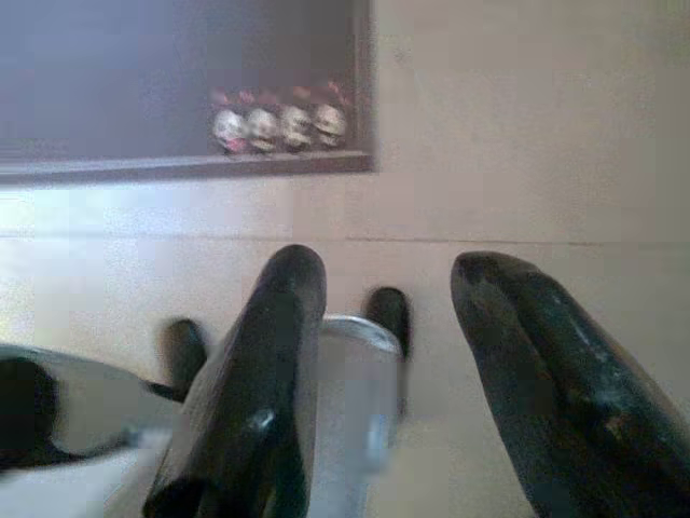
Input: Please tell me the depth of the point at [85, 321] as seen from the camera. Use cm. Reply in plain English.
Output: The range from the camera to the point at [85, 321] is 65 centimetres.
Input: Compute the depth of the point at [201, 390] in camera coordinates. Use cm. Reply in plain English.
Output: Along the camera's viewing axis, the point at [201, 390] is 6 centimetres out.
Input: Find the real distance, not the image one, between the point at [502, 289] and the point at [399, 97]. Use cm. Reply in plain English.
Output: The vector from the point at [502, 289] to the point at [399, 97] has a length of 56 centimetres.
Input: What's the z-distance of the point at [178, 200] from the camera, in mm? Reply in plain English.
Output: Looking through the camera, the point at [178, 200] is about 634 millimetres away.
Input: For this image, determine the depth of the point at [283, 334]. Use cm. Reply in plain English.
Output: The distance between the lens and the point at [283, 334] is 6 centimetres.
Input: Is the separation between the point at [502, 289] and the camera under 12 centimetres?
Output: Yep.
